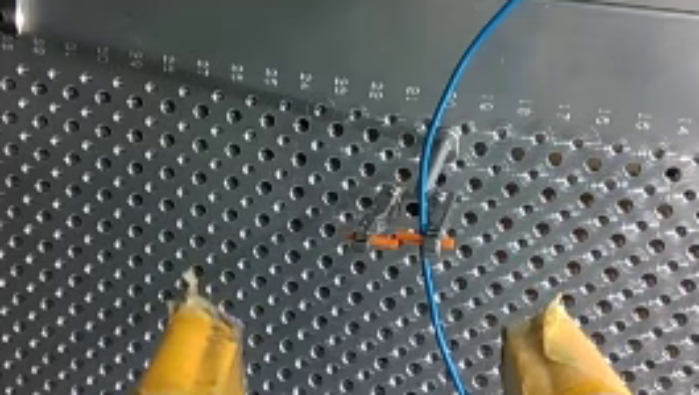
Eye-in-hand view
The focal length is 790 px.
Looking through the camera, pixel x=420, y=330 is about 47 centimetres away.
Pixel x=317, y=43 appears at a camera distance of 43 centimetres.
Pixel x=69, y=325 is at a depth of 52 centimetres.
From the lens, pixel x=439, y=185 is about 44 centimetres away.
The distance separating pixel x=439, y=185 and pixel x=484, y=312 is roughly 8 centimetres.
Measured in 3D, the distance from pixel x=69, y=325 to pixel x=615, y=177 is 35 centimetres.
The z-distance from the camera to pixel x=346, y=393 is 49 centimetres.
